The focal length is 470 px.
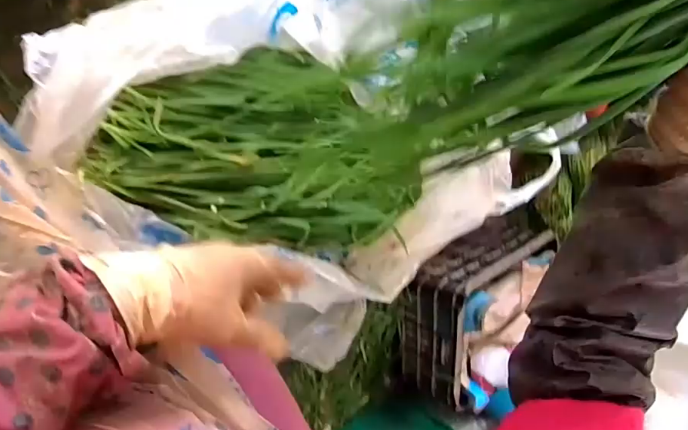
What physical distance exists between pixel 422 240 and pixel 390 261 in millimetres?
77

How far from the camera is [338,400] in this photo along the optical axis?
1108 millimetres

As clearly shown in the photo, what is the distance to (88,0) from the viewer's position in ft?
2.22

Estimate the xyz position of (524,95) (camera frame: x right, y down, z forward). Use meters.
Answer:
(0.097, -0.058, 0.227)

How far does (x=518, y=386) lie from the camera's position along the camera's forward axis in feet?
1.00

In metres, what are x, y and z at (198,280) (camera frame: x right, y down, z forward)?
(-0.083, 0.038, 0.261)

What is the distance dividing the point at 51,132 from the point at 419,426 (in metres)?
1.04

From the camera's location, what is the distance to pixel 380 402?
1.18 metres

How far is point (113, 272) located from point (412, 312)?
3.056ft

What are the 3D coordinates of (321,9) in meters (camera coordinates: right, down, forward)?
(-0.015, -0.228, 0.496)

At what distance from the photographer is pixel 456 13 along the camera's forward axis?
0.24 m

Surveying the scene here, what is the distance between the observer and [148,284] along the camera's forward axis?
234mm

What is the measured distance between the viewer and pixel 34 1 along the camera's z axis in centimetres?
61.4

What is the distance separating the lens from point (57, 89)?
0.29 metres

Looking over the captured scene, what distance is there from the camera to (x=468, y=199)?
0.56 metres
